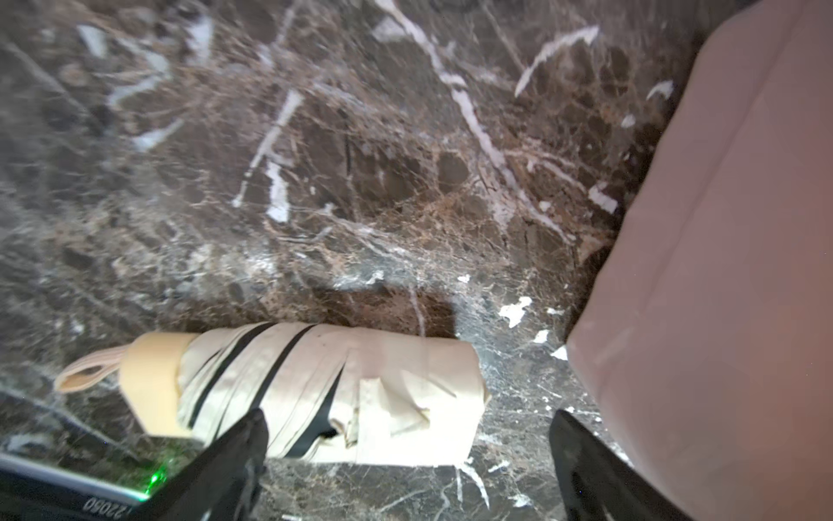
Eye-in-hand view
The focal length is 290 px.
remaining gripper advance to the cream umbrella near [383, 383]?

2.2 centimeters

